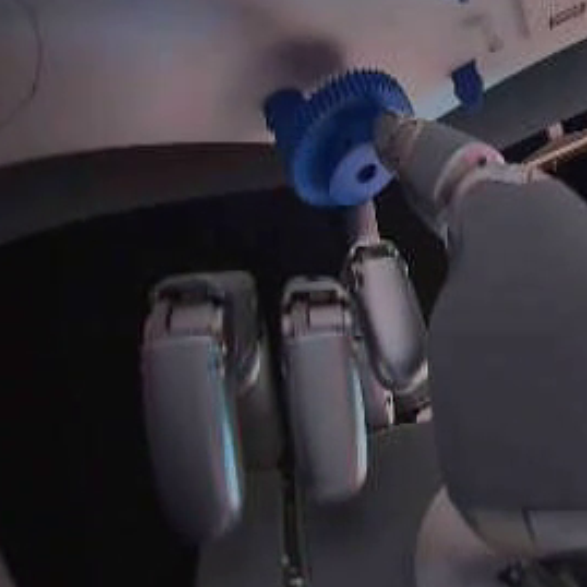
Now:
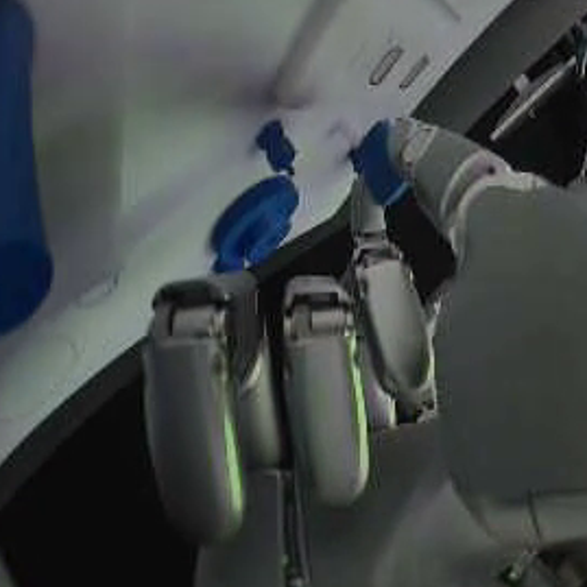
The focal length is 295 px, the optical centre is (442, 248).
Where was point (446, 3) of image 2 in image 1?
out of view
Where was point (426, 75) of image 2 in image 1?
[557, 35]
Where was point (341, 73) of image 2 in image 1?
out of view
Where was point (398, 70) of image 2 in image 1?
[557, 1]
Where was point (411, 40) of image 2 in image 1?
out of view
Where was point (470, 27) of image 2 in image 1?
out of view
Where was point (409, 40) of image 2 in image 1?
out of view
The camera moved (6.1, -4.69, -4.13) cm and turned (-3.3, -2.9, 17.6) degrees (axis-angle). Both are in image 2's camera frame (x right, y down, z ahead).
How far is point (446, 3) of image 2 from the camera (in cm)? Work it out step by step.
Match in image 1: out of view, so can't triangulate
Depth ~ 14.2 cm
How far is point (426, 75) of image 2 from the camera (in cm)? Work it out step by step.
Match in image 1: (557, 35)
Lens distortion: too large to triangulate
Depth ~ 21.2 cm
